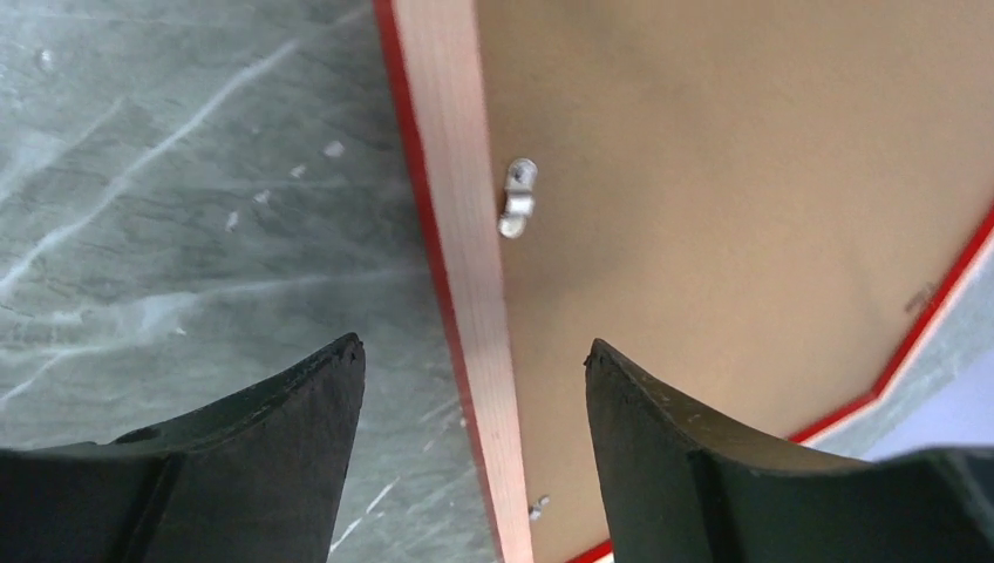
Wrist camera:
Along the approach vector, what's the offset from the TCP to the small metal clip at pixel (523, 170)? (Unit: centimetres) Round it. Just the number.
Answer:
3
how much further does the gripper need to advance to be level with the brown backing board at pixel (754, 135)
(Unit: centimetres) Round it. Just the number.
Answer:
6
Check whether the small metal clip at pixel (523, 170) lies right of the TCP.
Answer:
Yep.
